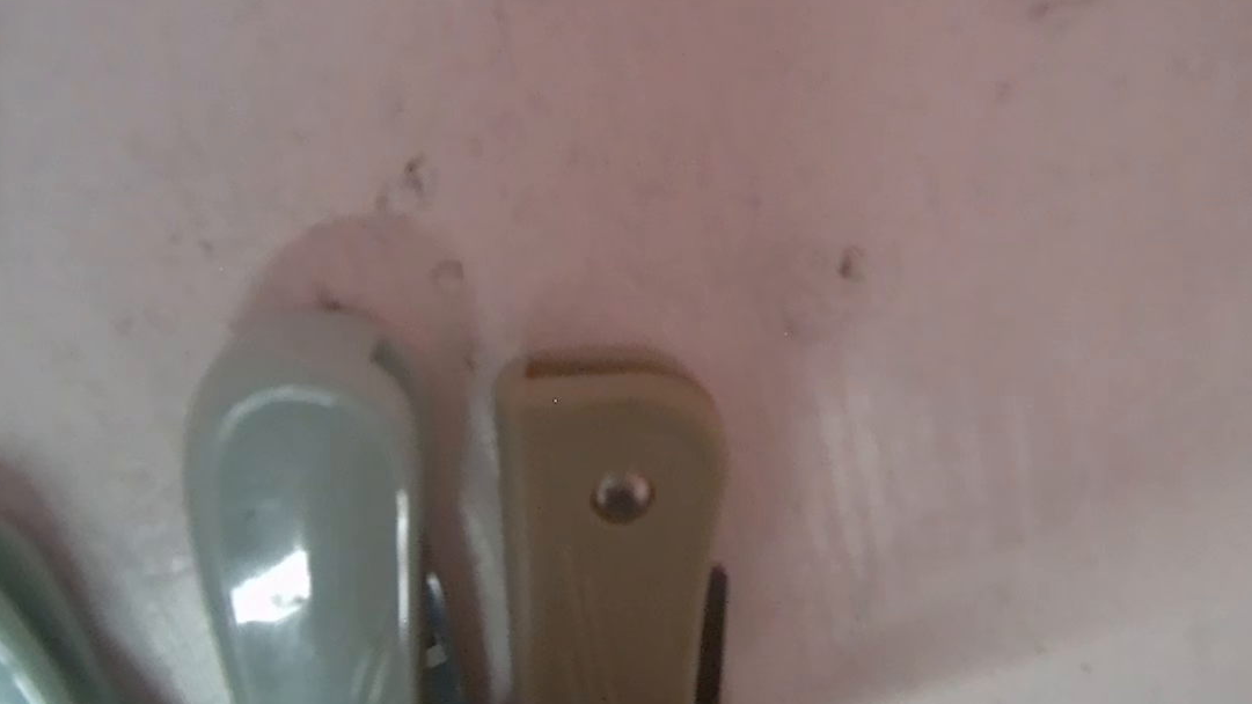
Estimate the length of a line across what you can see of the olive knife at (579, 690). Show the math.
Physical size: about 1.9 cm
Opposite edges: (512, 694), (701, 684)
Size in the image = sqrt((701 - 512)^2 + (694 - 684)^2) = 189 px
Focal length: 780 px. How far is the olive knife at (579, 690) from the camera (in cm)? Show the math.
Depth = focal length * physical size / size in the image = 780 * 1.9 / 189 = 7.8 cm
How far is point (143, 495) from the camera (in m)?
0.081
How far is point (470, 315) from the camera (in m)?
0.075
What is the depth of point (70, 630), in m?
0.085
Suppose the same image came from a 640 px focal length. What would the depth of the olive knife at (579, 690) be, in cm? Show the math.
Depth = focal length * physical size / size in the image = 640 * 1.9 / 189 = 6.4 cm
